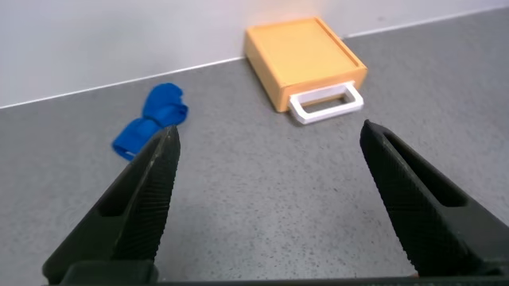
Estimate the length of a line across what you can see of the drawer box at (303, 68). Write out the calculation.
Actual span ≈ 20.8 cm
Opposite edges: (260, 80), (355, 55)
Span in pixels = √((355 - 260)² + (80 - 55)²) = 98 px
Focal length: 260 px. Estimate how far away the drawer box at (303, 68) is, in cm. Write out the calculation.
Depth = focal length · actual span / span in pixels = 260 · 20.8 / 98 = 55.2 cm
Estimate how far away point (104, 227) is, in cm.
7.0
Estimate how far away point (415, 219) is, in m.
0.08
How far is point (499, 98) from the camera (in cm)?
59.8
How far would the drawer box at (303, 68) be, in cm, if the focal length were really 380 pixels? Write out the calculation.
Depth = focal length · actual span / span in pixels = 380 · 20.8 / 98 = 80.7 cm
